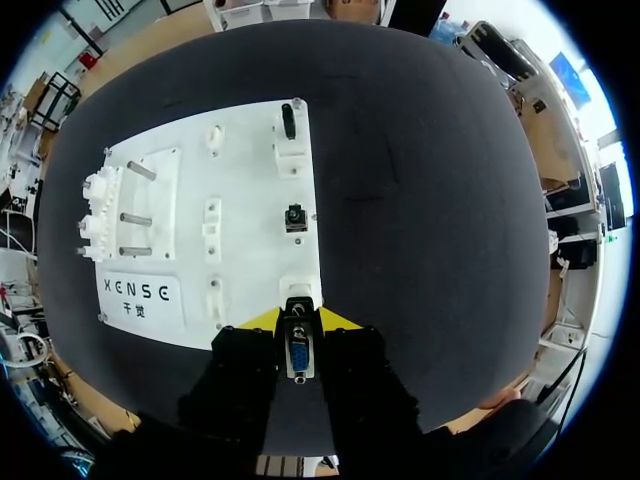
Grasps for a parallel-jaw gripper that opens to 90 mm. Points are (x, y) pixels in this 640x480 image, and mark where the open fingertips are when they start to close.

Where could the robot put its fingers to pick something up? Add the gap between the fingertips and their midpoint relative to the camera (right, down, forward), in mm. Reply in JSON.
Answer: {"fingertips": [[265, 137], [314, 132]], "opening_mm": 42, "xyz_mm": [-15, -84, 166]}

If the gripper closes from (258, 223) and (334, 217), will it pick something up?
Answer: Yes

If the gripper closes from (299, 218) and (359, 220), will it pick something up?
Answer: No

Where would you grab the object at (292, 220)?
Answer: [[273, 221], [320, 220]]

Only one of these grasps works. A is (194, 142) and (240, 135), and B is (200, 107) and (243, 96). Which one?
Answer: A

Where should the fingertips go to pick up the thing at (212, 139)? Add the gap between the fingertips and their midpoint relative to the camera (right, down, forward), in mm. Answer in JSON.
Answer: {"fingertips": [[201, 143], [232, 137]], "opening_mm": 35, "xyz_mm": [-93, -94, 185]}

